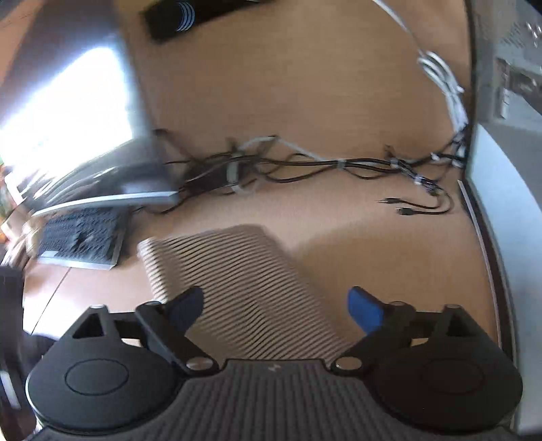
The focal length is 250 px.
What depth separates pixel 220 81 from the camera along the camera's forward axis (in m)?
0.366

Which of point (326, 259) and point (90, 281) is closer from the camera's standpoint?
point (326, 259)

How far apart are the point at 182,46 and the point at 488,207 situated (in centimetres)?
50.0

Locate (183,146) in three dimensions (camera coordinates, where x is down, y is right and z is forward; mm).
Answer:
(-168, -180, 475)

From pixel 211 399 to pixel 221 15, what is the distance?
0.434 meters

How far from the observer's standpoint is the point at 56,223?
0.481 metres

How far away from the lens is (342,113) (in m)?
0.359

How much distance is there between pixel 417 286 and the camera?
0.810 feet

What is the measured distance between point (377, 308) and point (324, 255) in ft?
0.724

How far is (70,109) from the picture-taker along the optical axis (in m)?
0.246

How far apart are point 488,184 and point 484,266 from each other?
9.8cm

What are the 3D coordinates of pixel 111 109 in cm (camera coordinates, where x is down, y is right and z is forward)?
(-14.4, -19.2, 23.7)

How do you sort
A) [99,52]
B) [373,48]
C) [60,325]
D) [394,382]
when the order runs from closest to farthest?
1. [394,382]
2. [99,52]
3. [373,48]
4. [60,325]

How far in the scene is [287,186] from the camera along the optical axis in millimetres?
426

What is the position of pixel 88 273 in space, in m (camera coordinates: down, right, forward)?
(0.083, -0.365, 0.412)

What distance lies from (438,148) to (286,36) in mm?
290

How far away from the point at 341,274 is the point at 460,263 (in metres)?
0.148

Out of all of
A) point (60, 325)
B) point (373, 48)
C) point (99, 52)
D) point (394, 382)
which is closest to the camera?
point (394, 382)

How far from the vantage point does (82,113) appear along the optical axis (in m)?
0.248

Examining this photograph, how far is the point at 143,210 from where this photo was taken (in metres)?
0.498

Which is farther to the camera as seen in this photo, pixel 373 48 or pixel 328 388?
pixel 373 48

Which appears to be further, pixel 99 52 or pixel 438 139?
pixel 438 139

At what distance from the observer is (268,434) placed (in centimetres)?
3.8
